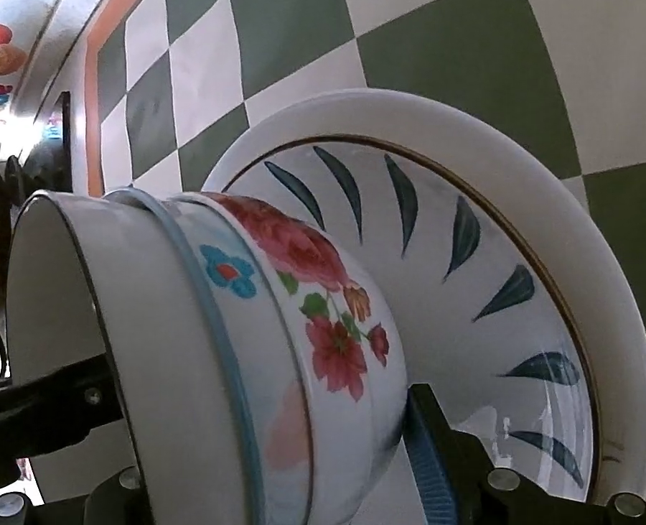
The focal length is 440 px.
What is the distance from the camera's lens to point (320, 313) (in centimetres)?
9.4

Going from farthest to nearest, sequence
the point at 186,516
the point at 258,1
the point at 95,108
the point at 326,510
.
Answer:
the point at 95,108, the point at 258,1, the point at 326,510, the point at 186,516

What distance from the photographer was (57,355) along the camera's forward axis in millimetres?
123

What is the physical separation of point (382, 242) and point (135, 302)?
3.16 inches

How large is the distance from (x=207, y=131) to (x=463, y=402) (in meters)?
0.20

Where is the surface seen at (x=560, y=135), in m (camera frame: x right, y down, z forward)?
(0.072, -0.039, 0.118)

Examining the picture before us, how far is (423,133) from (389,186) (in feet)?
0.07

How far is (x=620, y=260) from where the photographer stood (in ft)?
0.36

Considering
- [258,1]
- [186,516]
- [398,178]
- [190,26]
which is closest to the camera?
[186,516]

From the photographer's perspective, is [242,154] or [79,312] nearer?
[79,312]

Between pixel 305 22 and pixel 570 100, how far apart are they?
122 mm

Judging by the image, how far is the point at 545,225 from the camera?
8.2 cm

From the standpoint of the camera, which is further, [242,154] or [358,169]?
[242,154]

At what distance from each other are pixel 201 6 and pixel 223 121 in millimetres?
86

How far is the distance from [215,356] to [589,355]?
2.87 inches

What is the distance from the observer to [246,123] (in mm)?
214

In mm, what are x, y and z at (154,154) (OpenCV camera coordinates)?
(-115, -75, 284)

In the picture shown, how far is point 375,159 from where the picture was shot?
0.375 feet

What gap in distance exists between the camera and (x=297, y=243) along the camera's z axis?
0.10 metres

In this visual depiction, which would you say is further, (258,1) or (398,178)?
(258,1)

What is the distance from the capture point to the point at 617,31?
0.324 ft

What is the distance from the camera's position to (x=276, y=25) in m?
0.19

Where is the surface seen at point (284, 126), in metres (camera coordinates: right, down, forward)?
(-0.012, -0.041, 0.130)
